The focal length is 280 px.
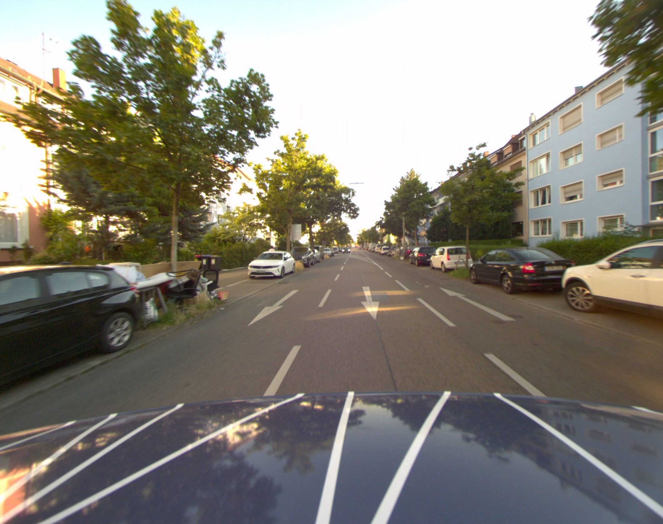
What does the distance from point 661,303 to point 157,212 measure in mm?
15174

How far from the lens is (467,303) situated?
8.24m

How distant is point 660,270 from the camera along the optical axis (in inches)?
170

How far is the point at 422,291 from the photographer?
35.1ft

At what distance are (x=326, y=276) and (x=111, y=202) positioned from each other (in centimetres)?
1011

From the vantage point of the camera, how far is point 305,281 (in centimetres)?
1454

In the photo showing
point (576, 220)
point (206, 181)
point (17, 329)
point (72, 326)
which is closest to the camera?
point (17, 329)

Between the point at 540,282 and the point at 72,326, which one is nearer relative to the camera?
the point at 72,326

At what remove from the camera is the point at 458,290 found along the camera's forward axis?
10.8 meters

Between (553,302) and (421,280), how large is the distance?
21.2 feet

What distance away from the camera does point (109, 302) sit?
16.0 ft

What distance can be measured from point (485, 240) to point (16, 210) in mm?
33137

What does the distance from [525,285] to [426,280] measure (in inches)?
247

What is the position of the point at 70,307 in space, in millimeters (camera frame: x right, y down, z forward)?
(-3813, 659, 4532)

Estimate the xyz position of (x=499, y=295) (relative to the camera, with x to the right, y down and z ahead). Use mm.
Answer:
(5687, 1137, 9247)

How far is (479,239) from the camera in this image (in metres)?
27.5

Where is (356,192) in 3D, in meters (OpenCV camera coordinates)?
(3.13, -8.32, 33.64)

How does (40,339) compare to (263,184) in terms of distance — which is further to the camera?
(263,184)

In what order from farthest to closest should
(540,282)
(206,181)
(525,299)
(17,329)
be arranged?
(525,299)
(540,282)
(206,181)
(17,329)

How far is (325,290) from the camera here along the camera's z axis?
1119 centimetres

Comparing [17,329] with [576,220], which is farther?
[576,220]

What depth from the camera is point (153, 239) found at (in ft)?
38.2

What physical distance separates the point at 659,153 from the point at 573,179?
520 centimetres
